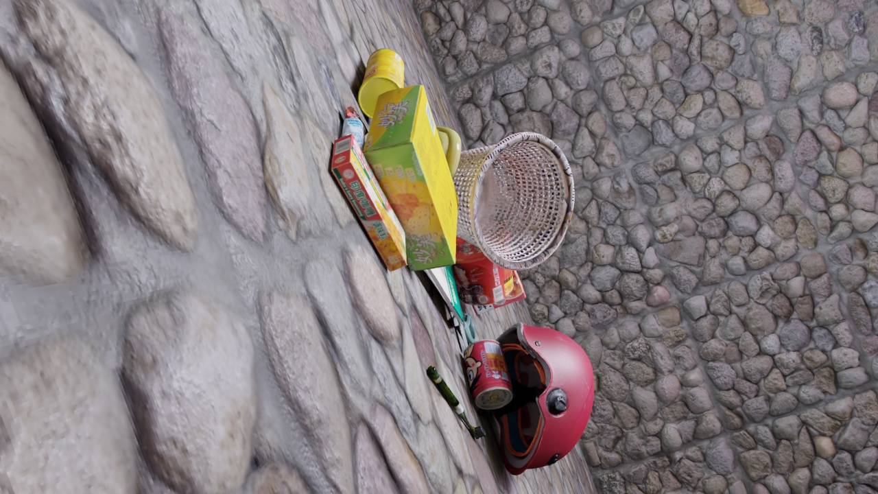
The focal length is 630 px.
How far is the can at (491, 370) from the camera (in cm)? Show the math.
Opposite edges: (477, 341), (496, 409)
Actual size parallel to the image plane ≈ 11.3 cm
Apparent size = sqrt((496 - 477)^2 + (409 - 341)^2) = 71 px
Depth = focal length * actual size / apparent size = 630 * 11.3 / 71 = 100.3 cm
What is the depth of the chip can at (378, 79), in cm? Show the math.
Opposite edges: (391, 49), (372, 118)
Actual size parallel to the image plane ≈ 11.9 cm
Apparent size = sqrt((391 - 372)^2 + (118 - 49)^2) = 72 px
Depth = focal length * actual size / apparent size = 630 * 11.9 / 72 = 104.1 cm
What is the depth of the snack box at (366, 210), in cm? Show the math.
Opposite edges: (335, 139), (402, 267)
Actual size parallel to the image plane ≈ 17.3 cm
Apparent size = sqrt((402 - 335)^2 + (267 - 139)^2) = 144 px
Depth = focal length * actual size / apparent size = 630 * 17.3 / 144 = 75.7 cm
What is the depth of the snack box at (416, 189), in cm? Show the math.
Opposite edges: (385, 92), (442, 267)
Actual size parallel to the image plane ≈ 25.6 cm
Apparent size = sqrt((442 - 385)^2 + (267 - 92)^2) = 184 px
Depth = focal length * actual size / apparent size = 630 * 25.6 / 184 = 87.7 cm
